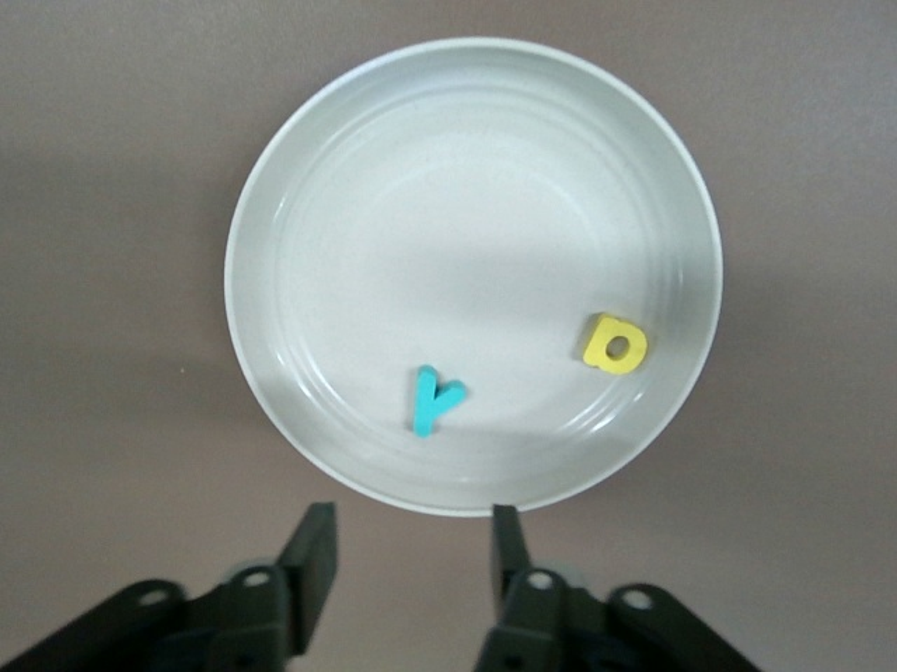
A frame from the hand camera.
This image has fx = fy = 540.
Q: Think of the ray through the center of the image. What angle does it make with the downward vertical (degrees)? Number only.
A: 20
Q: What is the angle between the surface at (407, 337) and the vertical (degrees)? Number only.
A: 89
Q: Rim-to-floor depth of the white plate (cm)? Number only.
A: 2
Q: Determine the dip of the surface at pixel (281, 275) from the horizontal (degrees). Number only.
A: 29
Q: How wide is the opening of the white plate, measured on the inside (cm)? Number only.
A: 19
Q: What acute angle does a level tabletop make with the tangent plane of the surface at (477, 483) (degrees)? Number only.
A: 27
